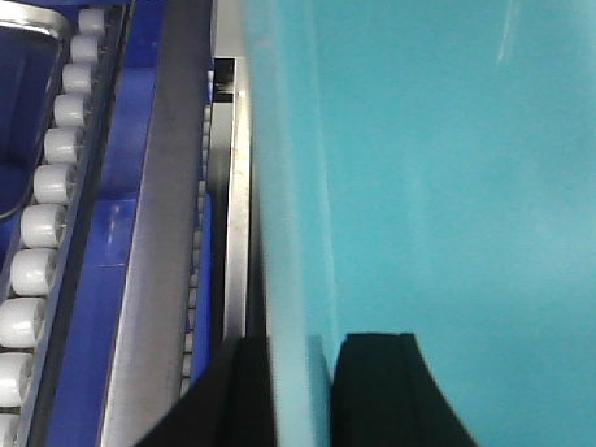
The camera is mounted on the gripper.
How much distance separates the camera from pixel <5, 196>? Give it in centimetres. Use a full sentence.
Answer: Along the camera's viewing axis, pixel <5, 196> is 42.9 cm out.
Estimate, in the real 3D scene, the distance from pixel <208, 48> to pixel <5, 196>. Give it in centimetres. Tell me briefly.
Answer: Straight-line distance, pixel <208, 48> to pixel <5, 196>: 18.0 cm.
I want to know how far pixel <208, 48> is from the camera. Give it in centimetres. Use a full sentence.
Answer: In this image, the depth of pixel <208, 48> is roughly 48.9 cm.
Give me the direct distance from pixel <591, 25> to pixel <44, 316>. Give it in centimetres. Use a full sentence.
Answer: The vector from pixel <591, 25> to pixel <44, 316> has a length of 34.0 cm.
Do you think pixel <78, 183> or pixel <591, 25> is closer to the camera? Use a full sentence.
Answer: Of pixel <78, 183> and pixel <591, 25>, the one in front from the camera's view is pixel <591, 25>.
